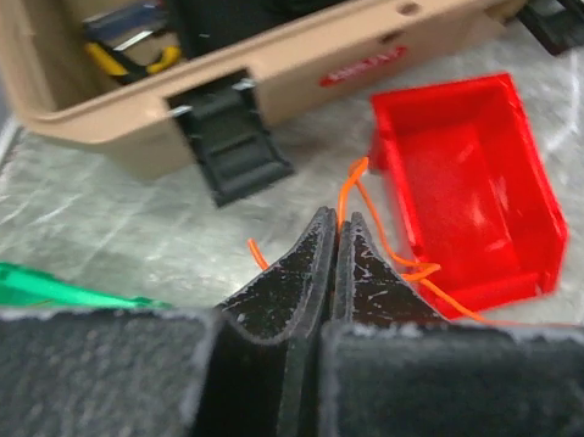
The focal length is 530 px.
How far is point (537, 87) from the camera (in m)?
0.52
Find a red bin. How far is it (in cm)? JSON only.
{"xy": [455, 155], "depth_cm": 48.4}
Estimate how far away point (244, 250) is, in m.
0.43
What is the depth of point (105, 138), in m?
0.27
